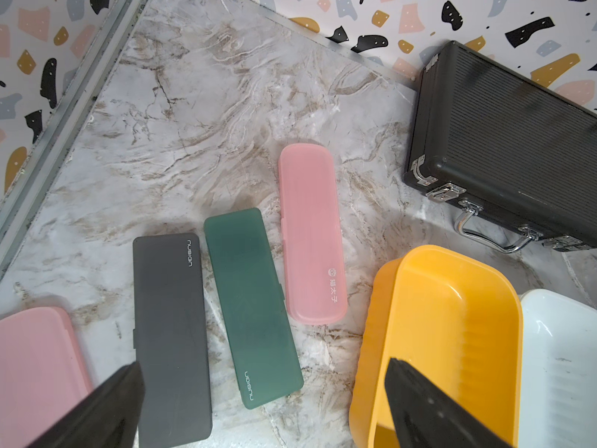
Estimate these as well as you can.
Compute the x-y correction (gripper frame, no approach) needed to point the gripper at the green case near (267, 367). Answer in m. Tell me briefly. You'd move 0.003m right and 0.154m down.
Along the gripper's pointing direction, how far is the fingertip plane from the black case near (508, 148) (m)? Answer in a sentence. The black case near (508, 148) lies ahead of the gripper tips, along the gripper axis, by 0.290m.
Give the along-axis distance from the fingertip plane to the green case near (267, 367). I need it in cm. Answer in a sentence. In the pointing direction, the distance still to close between the jaws and the green case near (267, 367) is 11.7cm.
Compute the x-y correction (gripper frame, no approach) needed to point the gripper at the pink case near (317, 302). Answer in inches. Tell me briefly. Move 2.5in right and 4.6in down.
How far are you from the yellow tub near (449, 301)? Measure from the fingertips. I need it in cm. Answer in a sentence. The gap between the jaw tips and the yellow tub near (449, 301) is about 36.2cm.
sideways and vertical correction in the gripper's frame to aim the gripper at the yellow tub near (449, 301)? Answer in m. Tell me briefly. Go 0.256m right and 0.148m down.
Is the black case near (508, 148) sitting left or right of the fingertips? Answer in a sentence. The side of the gripper that the black case near (508, 148) is on is the right.
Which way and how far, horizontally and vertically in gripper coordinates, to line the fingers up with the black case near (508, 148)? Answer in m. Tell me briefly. You'd move 0.332m right and 0.031m up.
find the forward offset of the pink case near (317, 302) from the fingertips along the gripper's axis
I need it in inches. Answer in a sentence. The pink case near (317, 302) lies ahead of the gripper tips, along the gripper axis, by 6.8in.
